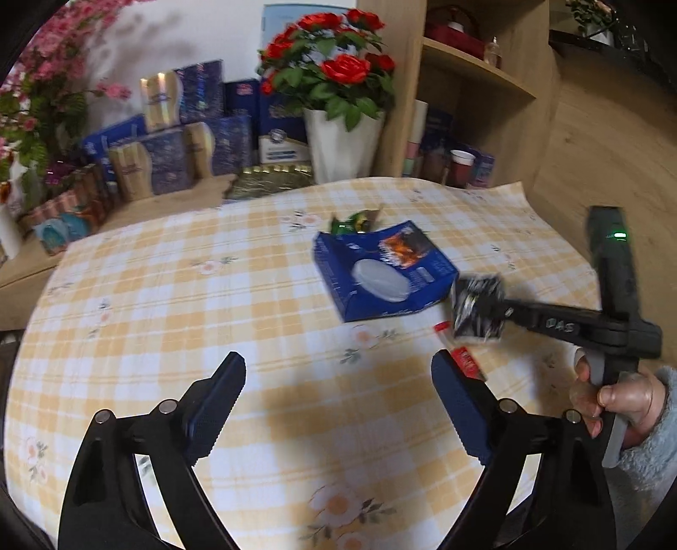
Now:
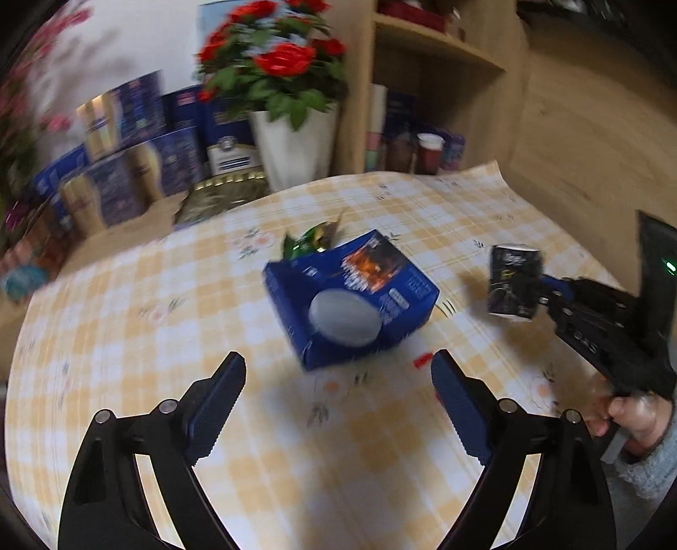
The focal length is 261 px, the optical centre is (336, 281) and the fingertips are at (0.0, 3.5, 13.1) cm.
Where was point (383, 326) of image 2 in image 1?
[411, 293]
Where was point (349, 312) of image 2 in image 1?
[385, 276]
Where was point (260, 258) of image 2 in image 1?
[307, 233]
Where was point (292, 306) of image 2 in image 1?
[339, 266]
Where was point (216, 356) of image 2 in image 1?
[265, 303]
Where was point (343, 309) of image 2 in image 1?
[381, 274]
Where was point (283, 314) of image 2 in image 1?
[329, 273]
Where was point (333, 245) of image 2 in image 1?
[372, 230]
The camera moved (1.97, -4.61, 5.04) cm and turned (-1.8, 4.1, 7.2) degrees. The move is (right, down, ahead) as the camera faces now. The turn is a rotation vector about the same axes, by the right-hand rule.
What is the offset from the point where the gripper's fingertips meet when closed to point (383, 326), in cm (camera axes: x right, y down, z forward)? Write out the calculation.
In image 1: (411, 293)
Lens distortion: small
With the camera's turn undone = (411, 293) rotated by (1.8, -4.1, -7.2) degrees = (392, 277)
Disparity in y = 277 - 326 = -49 px
Pixels from centre = 277 - 281 = -4 px
Depth = (focal length * move down - pixels from centre * move ahead) / disparity = (261 * (-4.61) - (-4) * 5.04) / (-49) = (-1203.21 - (-20.16)) / (-49) = -1183.05 / (-49) = 24.1 cm
Right of the camera = (x - centre x) * depth / focal length = (383 - 336) * 24.1 / 261 = 4.3 cm
Down from the camera = (y - centre y) * depth / focal length = (326 - 281) * 24.1 / 261 = 4.2 cm
Offset = (right, down, depth) - fingertips = (4.3, 4.2, 24.1) - (0.0, 3.5, 13.1) = (4.3, 0.7, 11.0) cm
Would closing now pinch that exact spot? no
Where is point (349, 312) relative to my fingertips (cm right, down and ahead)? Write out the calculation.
In image 1: (385, 276)
Lens distortion: small
With the camera's turn undone = (385, 276) rotated by (1.8, -4.1, -7.2) degrees = (364, 263)
Disparity in y = 263 - 312 = -49 px
Pixels from centre = 263 - 281 = -18 px
Depth = (focal length * move down - pixels from centre * move ahead) / disparity = (261 * (-4.61) - (-18) * 5.04) / (-49) = (-1203.21 - (-90.72)) / (-49) = -1112.49 / (-49) = 22.7 cm
Right of the camera = (x - centre x) * depth / focal length = (349 - 336) * 22.7 / 261 = 1.1 cm
Down from the camera = (y - centre y) * depth / focal length = (312 - 281) * 22.7 / 261 = 2.7 cm
Offset = (right, down, depth) - fingertips = (1.1, 2.7, 22.7) - (0.0, 3.5, 13.1) = (1.1, -0.8, 9.6) cm
Would closing now pinch that exact spot? no
